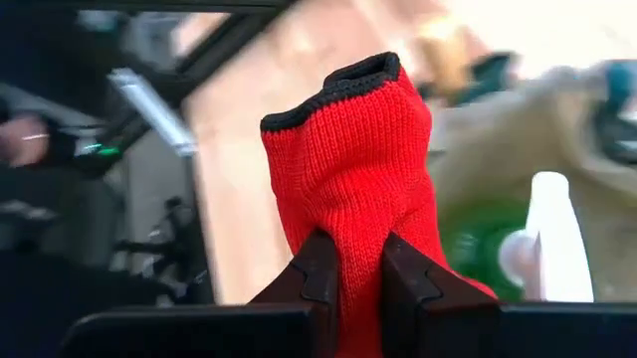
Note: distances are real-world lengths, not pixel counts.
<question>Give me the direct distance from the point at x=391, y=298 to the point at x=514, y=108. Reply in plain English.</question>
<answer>They're about 27.9 centimetres apart.</answer>
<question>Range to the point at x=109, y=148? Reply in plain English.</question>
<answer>63.5 centimetres, roughly.</answer>
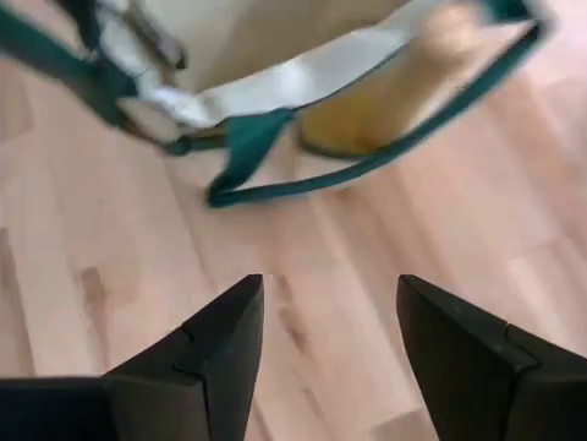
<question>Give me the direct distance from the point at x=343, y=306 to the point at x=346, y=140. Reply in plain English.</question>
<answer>They're about 12.3 centimetres apart.</answer>
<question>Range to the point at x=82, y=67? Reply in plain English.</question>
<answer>14.6 centimetres, roughly.</answer>
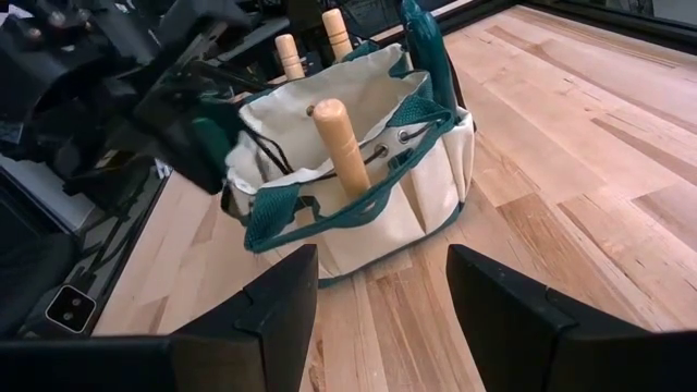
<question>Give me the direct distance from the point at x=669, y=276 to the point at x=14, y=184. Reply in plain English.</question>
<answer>They're about 352.1 centimetres apart.</answer>
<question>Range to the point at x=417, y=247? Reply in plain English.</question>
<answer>32.0 centimetres, roughly.</answer>
